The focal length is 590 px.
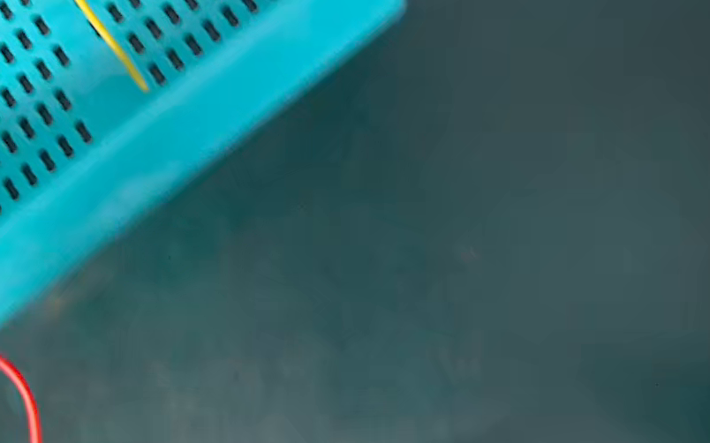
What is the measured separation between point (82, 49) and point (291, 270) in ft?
0.379

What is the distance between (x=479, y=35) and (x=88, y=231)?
170mm

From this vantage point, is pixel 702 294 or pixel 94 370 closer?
pixel 94 370

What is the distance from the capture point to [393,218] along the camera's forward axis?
0.752 feet

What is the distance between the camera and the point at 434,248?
230 millimetres

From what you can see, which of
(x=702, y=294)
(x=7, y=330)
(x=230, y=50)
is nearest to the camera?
(x=230, y=50)

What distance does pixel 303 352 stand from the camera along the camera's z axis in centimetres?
22.3

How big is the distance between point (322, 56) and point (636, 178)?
15.4cm

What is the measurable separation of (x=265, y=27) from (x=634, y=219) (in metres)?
0.164

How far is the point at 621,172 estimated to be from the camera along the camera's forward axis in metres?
0.239

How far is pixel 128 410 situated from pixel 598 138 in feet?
0.631

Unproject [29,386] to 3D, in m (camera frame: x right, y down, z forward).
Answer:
(-0.122, 0.060, 0.209)

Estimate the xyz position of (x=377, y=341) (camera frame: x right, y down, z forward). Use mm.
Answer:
(6, 39, 226)

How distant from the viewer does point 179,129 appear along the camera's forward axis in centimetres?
11.9

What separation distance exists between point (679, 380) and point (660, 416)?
0.013 meters

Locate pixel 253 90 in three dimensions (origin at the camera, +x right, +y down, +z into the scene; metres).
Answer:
(-0.021, -0.026, 0.122)

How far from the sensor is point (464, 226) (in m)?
0.232

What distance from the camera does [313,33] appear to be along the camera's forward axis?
12.4 cm

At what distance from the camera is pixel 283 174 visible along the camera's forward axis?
22.5 cm

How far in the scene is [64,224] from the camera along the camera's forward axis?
115mm

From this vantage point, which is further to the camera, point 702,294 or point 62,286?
point 702,294

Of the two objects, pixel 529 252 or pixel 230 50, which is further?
pixel 529 252

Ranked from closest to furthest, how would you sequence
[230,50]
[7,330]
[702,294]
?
[230,50] → [7,330] → [702,294]
